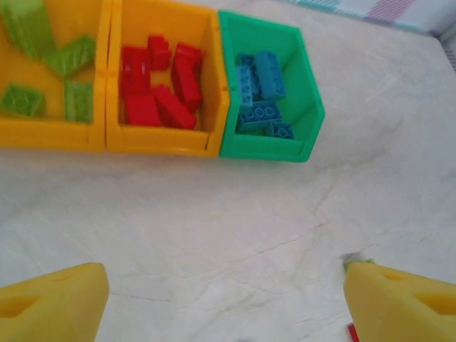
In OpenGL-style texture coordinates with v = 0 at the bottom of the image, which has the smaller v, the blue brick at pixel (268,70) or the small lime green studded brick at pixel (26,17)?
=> the blue brick
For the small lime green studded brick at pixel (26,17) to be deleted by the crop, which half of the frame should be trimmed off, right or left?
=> left
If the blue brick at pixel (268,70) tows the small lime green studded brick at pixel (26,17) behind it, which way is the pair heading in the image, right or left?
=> right
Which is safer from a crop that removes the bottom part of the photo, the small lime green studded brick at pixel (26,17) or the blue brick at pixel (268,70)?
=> the small lime green studded brick
